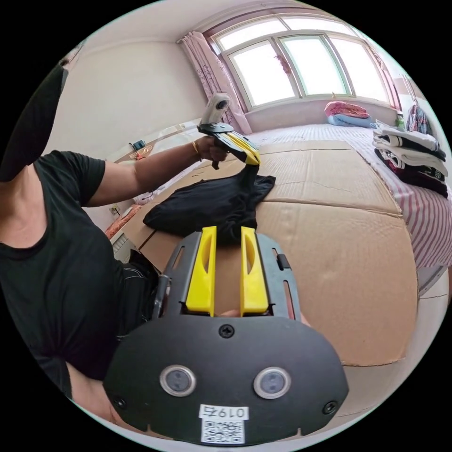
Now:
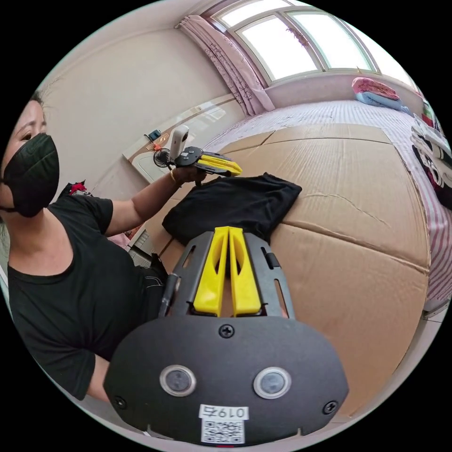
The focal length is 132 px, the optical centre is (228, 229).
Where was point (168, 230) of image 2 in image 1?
[150, 225]
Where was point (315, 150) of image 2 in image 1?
[287, 158]
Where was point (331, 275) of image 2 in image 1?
[315, 225]
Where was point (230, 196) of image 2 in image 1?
[215, 190]
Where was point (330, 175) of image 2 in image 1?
[300, 171]
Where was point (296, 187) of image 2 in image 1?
[273, 178]
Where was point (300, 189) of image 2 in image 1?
[276, 179]
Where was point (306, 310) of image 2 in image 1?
[302, 253]
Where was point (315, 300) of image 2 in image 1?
[307, 244]
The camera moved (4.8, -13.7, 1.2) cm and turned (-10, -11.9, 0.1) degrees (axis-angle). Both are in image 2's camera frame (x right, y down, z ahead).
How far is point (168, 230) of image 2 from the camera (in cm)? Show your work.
In image 1: (150, 225)
Lens distortion: too large to triangulate
Depth ≈ 62.2 cm
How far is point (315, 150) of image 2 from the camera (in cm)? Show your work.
In image 1: (287, 158)
Lens distortion: too large to triangulate
Depth ≈ 46.9 cm
